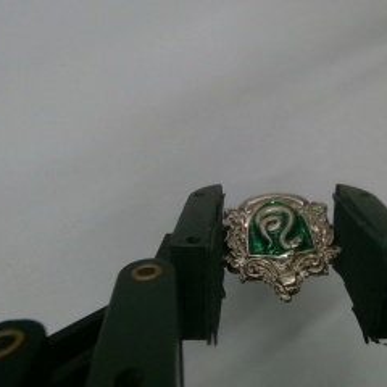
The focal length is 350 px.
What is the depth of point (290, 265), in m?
0.08
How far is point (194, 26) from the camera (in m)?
0.20
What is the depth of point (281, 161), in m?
0.16
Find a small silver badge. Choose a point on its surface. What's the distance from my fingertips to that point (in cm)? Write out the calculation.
Where the fingertips would meet: at (275, 213), depth ≈ 11.2 cm
Small silver badge: at (278, 242), depth ≈ 8.6 cm
Ahead = object depth - fingertip depth = 8.6 - 11.2 = -2.6 cm
Right of the fingertips ≈ -0.2 cm
Down from the fingertips ≈ 0.6 cm
Distance = √(ahead² + right² + down²) = √((-2.6)² + (-0.2)² + 0.6²) = 2.7 cm
